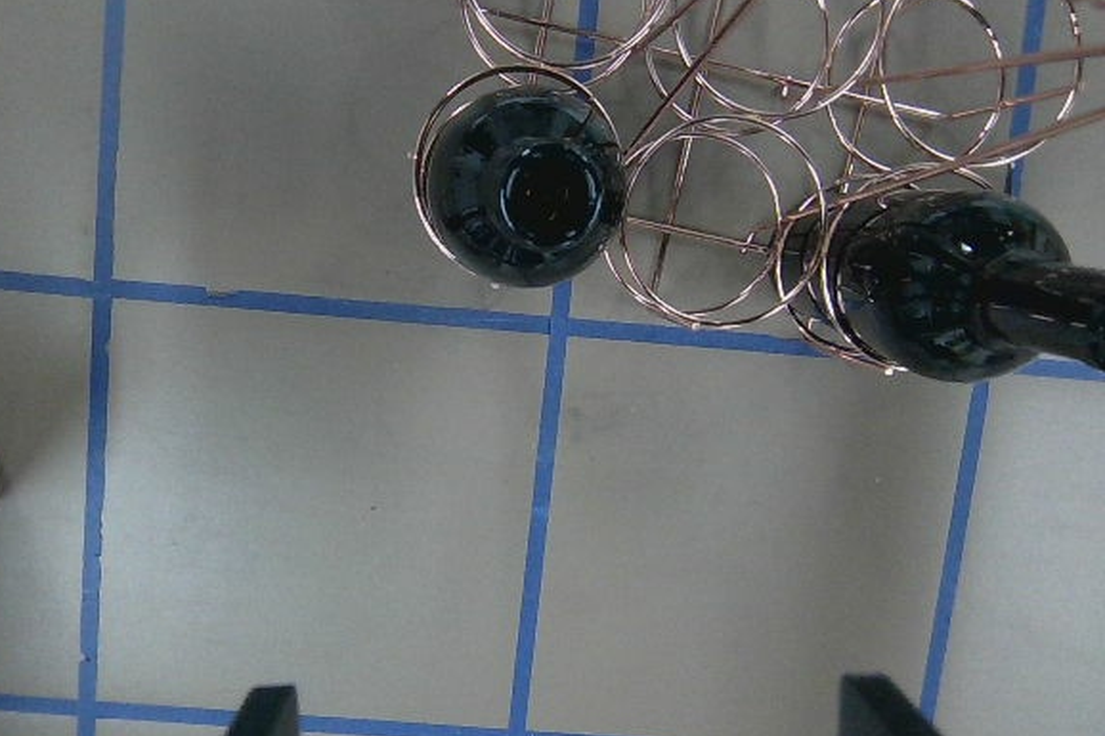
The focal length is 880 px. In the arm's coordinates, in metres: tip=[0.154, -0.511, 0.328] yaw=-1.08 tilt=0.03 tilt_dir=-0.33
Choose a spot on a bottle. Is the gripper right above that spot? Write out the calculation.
Bottle: at (524, 186)
Where the gripper would land: (508, 436)
Error right in the picture ≈ -0.002 m
Error up in the picture ≈ 0.100 m
Picture right, in the arm's axes = (cos(yaw), sin(yaw)) = (cos(-1.08), sin(-1.08)) = (0.471, -0.882)
Picture up, in the arm's axes = (-sin(yaw), cos(yaw)) = (0.882, 0.471)
Move = error right · picture right + error up · picture up = -0.002 · (0.471, -0.882) + 0.100 · (0.882, 0.471) = (0.087, 0.049) m
Target = tip + move = (0.154, -0.511) + (0.087, 0.049) = (0.241, -0.462) m
Distance to move = √(0.087² + 0.049²) = 0.100 m
Lined up (within 0.02 m)? 0.100 ≥ 0.02, so no
